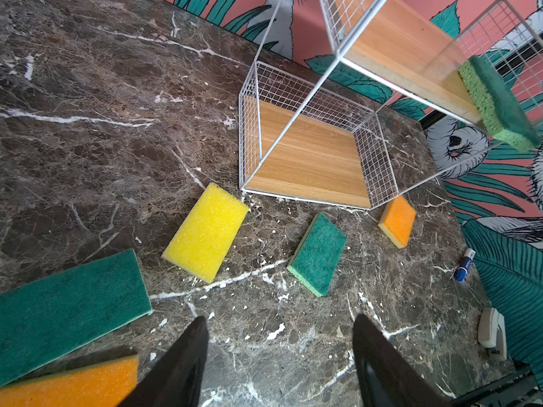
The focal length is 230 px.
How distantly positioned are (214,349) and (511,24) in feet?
3.196

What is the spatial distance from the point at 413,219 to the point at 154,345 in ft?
1.814

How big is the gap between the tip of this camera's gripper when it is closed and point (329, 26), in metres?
0.225

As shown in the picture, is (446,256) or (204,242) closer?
(204,242)

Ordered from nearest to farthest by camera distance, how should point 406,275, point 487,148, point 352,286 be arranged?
point 352,286 < point 406,275 < point 487,148

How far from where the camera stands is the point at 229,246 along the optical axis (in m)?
0.320

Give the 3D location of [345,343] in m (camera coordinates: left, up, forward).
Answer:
(-0.119, -0.207, 0.367)

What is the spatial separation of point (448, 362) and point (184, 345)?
23.01 inches

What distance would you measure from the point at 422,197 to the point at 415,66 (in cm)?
50.5

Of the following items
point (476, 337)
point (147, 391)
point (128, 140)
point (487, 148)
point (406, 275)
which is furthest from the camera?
point (487, 148)

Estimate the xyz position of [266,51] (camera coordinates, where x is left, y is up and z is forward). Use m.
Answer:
(0.013, 0.359, 0.568)

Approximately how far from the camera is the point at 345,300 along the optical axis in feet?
1.297

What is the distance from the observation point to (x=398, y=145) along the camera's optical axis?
681 millimetres

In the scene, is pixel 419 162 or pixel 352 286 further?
pixel 419 162

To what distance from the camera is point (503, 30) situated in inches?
23.02

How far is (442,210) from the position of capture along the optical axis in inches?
25.92

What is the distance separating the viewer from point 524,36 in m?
0.596

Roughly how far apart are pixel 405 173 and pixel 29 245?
2.481 feet

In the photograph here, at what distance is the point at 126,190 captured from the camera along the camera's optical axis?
0.305m

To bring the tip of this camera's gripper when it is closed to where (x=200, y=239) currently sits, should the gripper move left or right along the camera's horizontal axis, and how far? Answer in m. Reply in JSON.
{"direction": "left", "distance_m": 0.095}

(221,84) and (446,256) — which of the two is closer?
(221,84)

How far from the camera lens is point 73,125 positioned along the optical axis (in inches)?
12.00

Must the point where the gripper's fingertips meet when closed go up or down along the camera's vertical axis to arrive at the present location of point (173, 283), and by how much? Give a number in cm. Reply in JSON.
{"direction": "down", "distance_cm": 4.5}

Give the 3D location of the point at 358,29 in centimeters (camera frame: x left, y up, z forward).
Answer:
(-6.4, 11.9, 16.2)

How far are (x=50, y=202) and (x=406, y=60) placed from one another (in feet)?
1.354

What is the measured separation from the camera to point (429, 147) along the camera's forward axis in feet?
2.782

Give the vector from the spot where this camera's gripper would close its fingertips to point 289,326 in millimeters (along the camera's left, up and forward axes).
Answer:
(-25, -118, 241)
